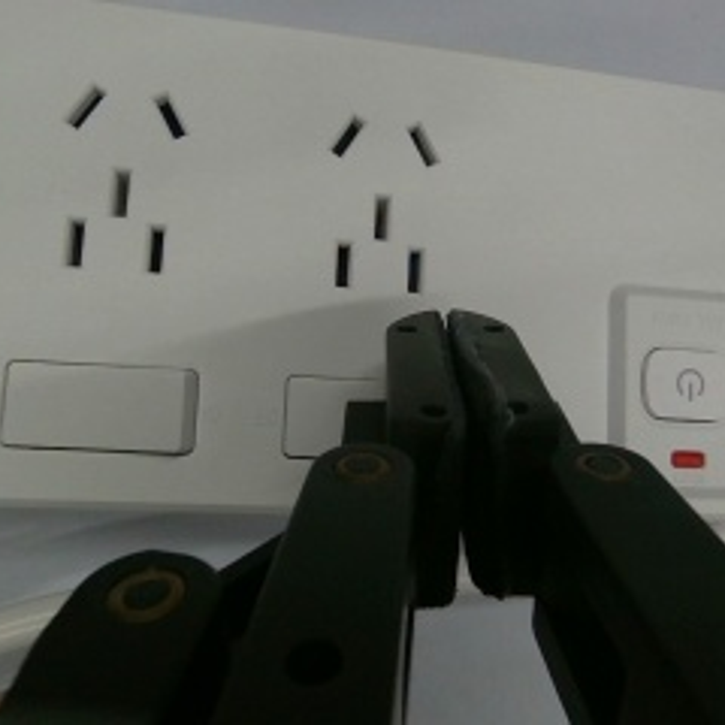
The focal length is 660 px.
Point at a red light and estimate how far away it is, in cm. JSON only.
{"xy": [684, 460], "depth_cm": 11.9}
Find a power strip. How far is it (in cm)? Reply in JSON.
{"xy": [116, 209], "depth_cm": 11.0}
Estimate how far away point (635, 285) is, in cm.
12.0
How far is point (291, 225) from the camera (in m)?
0.113
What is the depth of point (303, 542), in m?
0.062
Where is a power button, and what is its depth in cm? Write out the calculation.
Position in the image: (690, 385)
Edge pixels: (688, 351), (688, 421)
Apparent span = 421 − 351 = 70 px
Actual span ≈ 1.3 cm
Depth = focal length × actual span / apparent span = 660 × 1.3 / 70 = 12.3 cm
